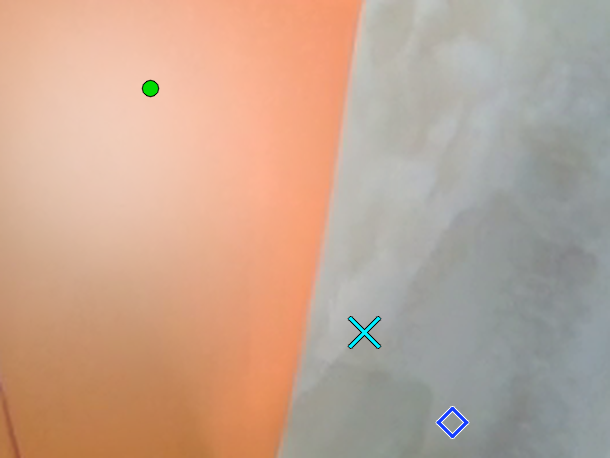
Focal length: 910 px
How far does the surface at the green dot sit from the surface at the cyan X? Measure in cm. The surface at the green dot lies at a distance from the surface at the cyan X of about 5.3 centimetres.
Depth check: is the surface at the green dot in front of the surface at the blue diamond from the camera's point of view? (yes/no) Yes
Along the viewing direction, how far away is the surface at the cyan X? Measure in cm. In this image, the depth of the surface at the cyan X is roughly 11.3 centimetres.
